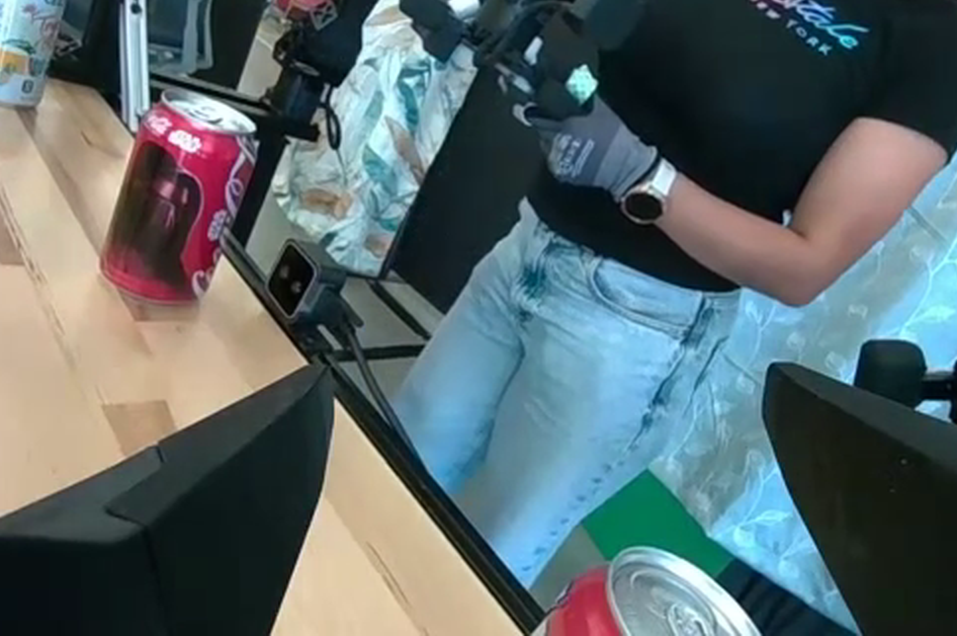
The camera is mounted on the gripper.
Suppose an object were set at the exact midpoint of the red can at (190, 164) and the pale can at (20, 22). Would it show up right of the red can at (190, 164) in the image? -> no
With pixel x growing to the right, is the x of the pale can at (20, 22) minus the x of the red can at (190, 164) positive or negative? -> negative
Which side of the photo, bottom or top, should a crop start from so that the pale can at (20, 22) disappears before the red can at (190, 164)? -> top
